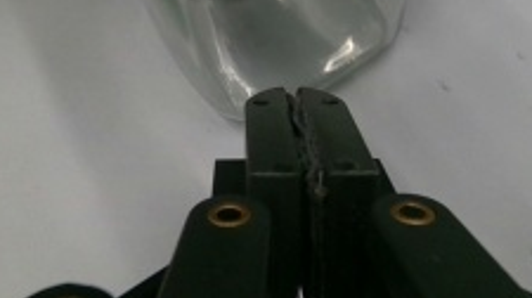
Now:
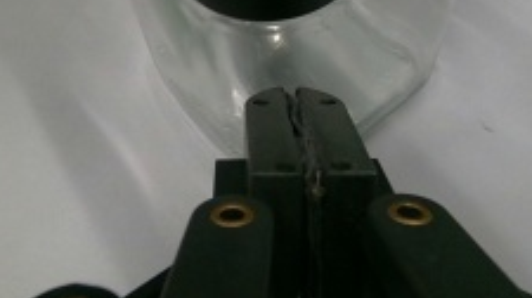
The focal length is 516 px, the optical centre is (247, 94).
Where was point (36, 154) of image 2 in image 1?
[44, 91]
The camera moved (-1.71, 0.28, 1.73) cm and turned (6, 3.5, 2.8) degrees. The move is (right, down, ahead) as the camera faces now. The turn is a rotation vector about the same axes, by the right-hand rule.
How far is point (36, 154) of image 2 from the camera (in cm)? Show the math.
Match in image 1: (44, 91)
Lens distortion: small
Corrected for the turn = (44, 91) rotated by (-6, -3.5, -2.8) degrees = (7, 157)
Shift in x = 7 - 36 = -29 px
Pixels from centre = 7 - 247 = -240 px
Depth = (focal length · move right - pixels from centre · move ahead) / shift = (516 · (-1.71) - (-240) · 1.73) / (-29) = (-882.36 - (-415.2)) / (-29) = -467.16 / (-29) = 16.1 cm
